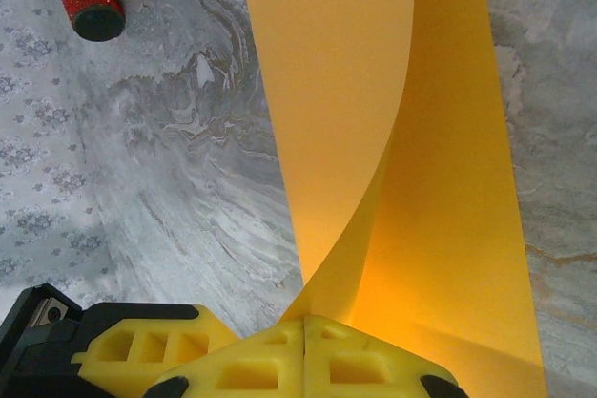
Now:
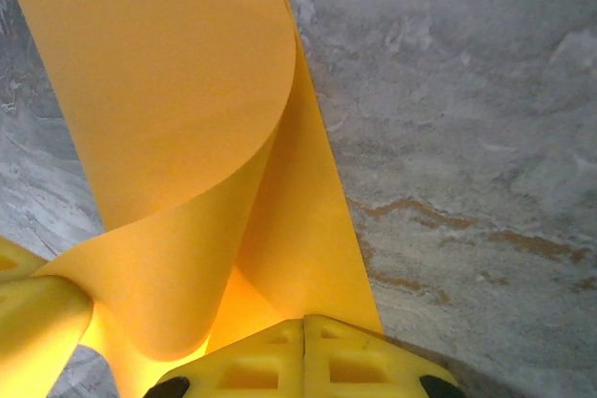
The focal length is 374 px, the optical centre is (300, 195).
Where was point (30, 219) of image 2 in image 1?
[212, 225]
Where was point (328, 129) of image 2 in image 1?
[520, 192]
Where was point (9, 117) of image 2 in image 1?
[215, 147]
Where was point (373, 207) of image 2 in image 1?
[556, 257]
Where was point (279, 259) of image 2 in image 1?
[458, 286]
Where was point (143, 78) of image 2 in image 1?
[353, 135]
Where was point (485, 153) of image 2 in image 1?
out of view
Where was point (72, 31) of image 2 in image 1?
[294, 94]
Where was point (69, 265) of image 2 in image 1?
moved
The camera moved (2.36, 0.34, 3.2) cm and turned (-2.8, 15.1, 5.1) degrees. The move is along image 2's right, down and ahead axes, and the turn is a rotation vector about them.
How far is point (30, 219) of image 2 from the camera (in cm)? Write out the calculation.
Same point in image 1: (212, 225)
Lens distortion: small
Corrected for the turn = (212, 225) rotated by (2.8, -15.1, -5.1) degrees = (102, 222)
Disparity in x = 102 - 30 = 72 px
Pixels from centre = 102 - 300 = -198 px
Depth = (focal length * move right - pixels from centre * move ahead) / disparity = (374 * 2.36 - (-198) * 3.2) / 72 = (882.64 - (-633.6)) / 72 = 1516.24 / 72 = 21.1 cm
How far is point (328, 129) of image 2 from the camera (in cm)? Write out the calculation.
Same point in image 1: (520, 192)
Lens distortion: small
Corrected for the turn = (520, 192) rotated by (2.8, -15.1, -5.1) degrees = (402, 161)
Disparity in x = 402 - 328 = 74 px
Pixels from centre = 402 - 300 = 102 px
Depth = (focal length * move right - pixels from centre * move ahead) / disparity = (374 * 2.36 - 102 * 3.2) / 74 = (882.64 - 326.4) / 74 = 556.24 / 74 = 7.5 cm
